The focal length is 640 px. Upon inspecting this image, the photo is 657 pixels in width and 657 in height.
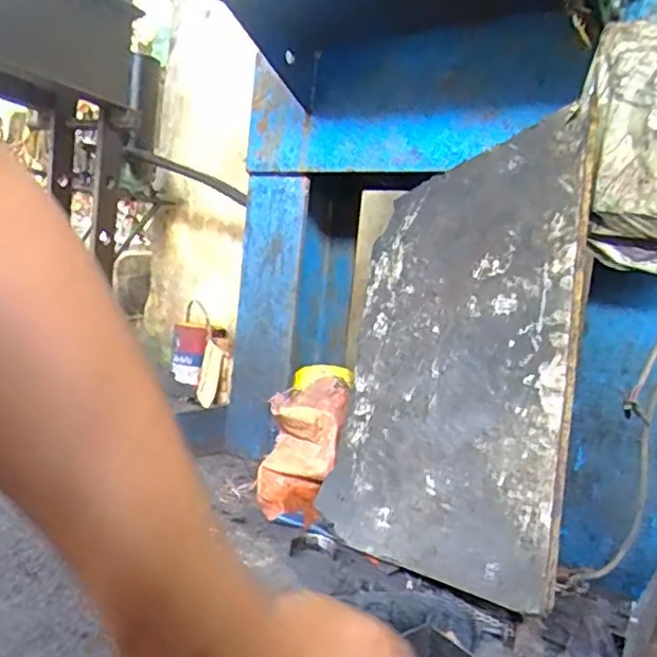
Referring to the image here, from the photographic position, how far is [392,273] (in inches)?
45.75

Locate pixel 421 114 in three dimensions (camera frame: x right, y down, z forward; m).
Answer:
(0.175, -0.404, 1.207)

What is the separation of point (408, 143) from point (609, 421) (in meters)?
0.566

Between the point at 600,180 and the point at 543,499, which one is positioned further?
the point at 600,180

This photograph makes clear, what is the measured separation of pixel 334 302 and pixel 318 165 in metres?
0.337

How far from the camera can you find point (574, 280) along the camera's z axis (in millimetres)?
814

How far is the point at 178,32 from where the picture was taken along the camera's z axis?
2.099m

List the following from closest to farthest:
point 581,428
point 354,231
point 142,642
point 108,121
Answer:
point 142,642 → point 581,428 → point 354,231 → point 108,121

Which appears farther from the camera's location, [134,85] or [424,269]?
[134,85]

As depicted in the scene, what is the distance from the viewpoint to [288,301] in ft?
4.360

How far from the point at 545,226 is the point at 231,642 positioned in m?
0.758

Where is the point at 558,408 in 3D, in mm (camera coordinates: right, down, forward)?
(284, 99, 787)

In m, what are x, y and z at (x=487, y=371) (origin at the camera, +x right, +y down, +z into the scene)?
(0.223, 0.060, 0.894)

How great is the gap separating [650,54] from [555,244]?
0.295 m

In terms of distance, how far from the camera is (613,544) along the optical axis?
36.68 inches

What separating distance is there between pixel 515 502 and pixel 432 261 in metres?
0.425

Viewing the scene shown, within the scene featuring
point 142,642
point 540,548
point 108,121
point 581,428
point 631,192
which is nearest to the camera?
point 142,642

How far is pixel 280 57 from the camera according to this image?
44.63 inches

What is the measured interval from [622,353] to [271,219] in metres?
0.734

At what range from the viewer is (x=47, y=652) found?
702 mm

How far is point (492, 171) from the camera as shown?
988 millimetres

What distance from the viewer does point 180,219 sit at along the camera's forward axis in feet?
7.198
